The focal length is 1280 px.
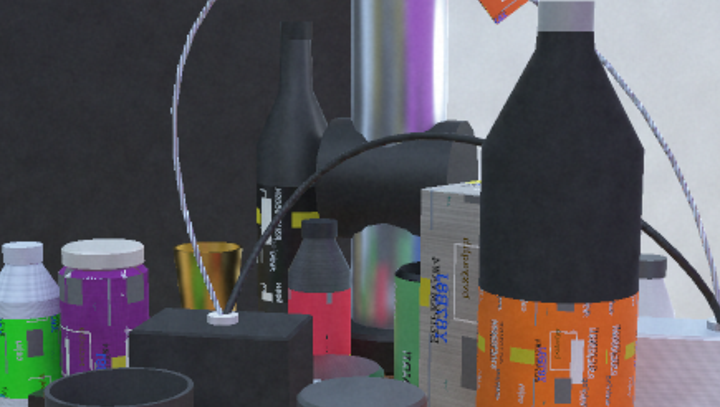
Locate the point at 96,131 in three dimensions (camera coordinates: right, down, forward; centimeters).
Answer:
(-28.7, -7.8, 140.1)

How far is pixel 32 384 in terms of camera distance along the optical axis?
0.979 meters

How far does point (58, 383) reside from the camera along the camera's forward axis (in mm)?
749

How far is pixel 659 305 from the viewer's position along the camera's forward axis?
90.1cm

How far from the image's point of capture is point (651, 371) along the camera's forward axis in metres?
0.775

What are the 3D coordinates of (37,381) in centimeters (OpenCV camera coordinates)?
(-24.7, 13.6, 98.0)

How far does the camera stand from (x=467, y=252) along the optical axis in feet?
2.924

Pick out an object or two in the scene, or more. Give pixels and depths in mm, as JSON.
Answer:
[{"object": "bottle", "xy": [321, 287], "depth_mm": 1045}]

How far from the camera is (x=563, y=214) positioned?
663mm

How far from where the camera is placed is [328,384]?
68.8cm

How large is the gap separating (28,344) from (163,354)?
19.9 cm

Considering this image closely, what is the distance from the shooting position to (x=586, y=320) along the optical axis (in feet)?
2.201
